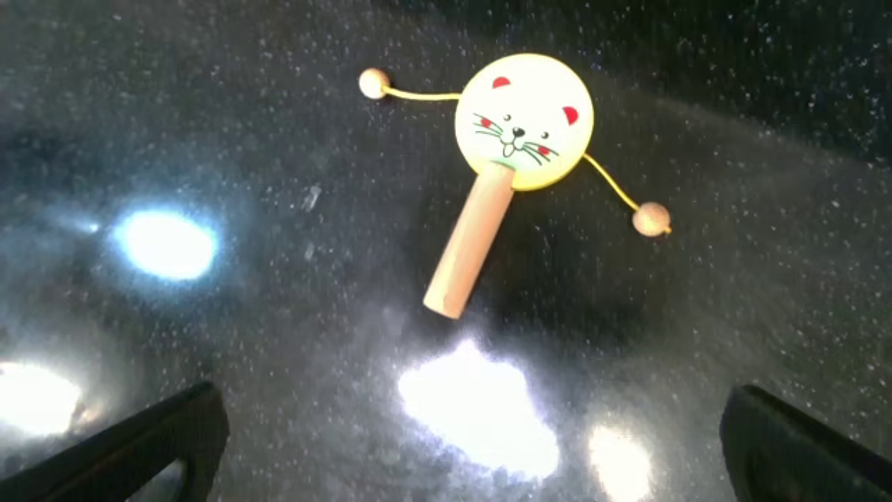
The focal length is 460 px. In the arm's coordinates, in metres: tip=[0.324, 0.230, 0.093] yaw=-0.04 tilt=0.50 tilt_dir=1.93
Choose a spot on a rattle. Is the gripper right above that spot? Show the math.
Rattle: at (514, 155)
Going straight down, the gripper lands at: (489, 326)
Error right in the image ≈ 0.008 m
Error up in the image ≈ 0.064 m
Image right, in the arm's axes = (cos(yaw), sin(yaw)) = (cos(-0.04), sin(-0.04)) = (0.999, -0.040)
Image up, in the arm's axes = (-sin(yaw), cos(yaw)) = (0.040, 0.999)
Move = error right · image right + error up · image up = 0.008 · (0.999, -0.040) + 0.064 · (0.040, 0.999) = (0.011, 0.064) m
New position = tip + move = (0.324, 0.230) + (0.011, 0.064) = (0.335, 0.294) m
Distance to move = √(0.011² + 0.064²) = 0.065 m
Lined up (within 0.02 m)? 0.065 ≥ 0.02, so no
